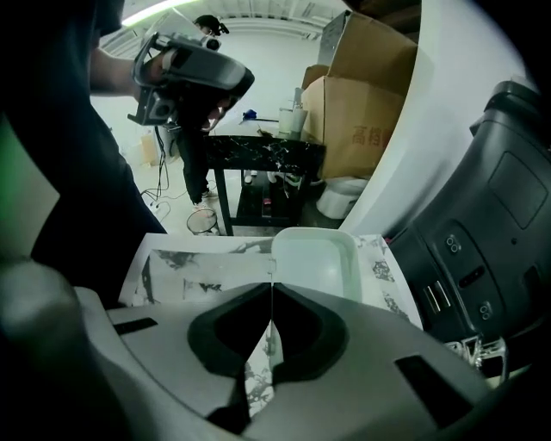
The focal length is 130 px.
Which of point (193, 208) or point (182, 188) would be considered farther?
point (182, 188)

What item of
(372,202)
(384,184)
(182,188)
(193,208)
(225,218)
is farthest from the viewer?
(182,188)

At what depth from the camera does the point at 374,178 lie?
463mm

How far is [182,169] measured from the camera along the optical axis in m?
1.982

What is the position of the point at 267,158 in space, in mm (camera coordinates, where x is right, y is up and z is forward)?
(-34, 252, 519)

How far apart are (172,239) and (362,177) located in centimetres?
87.2

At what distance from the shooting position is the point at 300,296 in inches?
3.14

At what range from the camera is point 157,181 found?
1655mm

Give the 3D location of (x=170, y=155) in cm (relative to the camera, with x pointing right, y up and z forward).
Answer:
(-213.2, 126.6, 206.2)

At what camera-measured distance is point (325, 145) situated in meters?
0.497

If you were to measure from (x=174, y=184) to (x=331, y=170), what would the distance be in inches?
82.48

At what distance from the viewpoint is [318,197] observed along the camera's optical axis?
1192mm

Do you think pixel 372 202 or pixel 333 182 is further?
pixel 333 182

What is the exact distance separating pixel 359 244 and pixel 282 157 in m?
0.456

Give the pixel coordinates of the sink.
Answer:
(317, 266)

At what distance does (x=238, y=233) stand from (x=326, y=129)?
0.922 metres

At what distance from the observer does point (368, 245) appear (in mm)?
207

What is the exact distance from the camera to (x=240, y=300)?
7.4 cm
